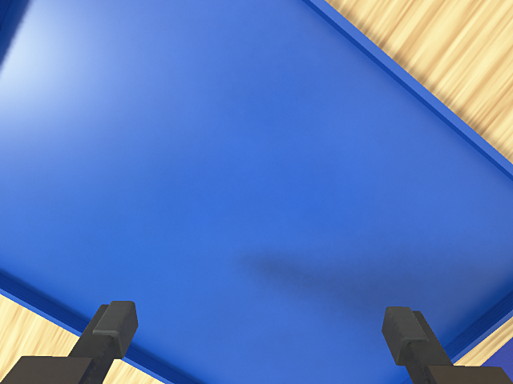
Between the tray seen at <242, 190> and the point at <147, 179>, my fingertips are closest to the tray seen at <242, 190>.
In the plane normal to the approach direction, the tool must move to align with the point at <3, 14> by 0.105 metres to the left and 0.105 metres up.
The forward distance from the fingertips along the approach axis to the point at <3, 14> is 0.055 metres.
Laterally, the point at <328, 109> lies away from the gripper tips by 0.030 metres to the right.
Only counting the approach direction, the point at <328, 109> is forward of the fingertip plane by 0.055 metres.
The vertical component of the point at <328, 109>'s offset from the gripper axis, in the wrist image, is 0.067 metres up.
